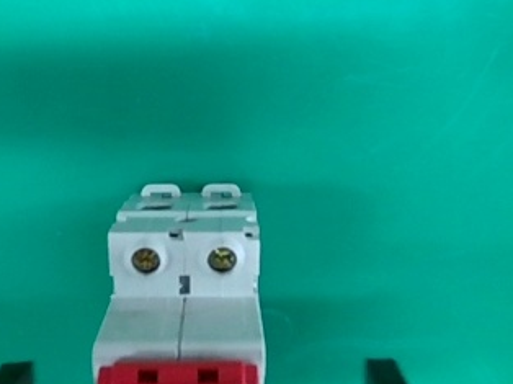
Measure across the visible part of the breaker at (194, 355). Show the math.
True size ≈ 3.6 cm
Edge pixels: (93, 355), (263, 355)
Apparent size = 263 − 93 = 170 px
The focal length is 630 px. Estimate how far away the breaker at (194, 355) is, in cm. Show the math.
Depth = focal length × true size / apparent size = 630 × 3.6 / 170 = 13.3 cm
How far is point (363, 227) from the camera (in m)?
0.192
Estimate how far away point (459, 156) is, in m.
0.188
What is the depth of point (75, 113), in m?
0.182
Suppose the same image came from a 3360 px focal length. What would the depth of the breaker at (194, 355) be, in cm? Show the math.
Depth = focal length × true size / apparent size = 3360 × 3.6 / 170 = 71.2 cm
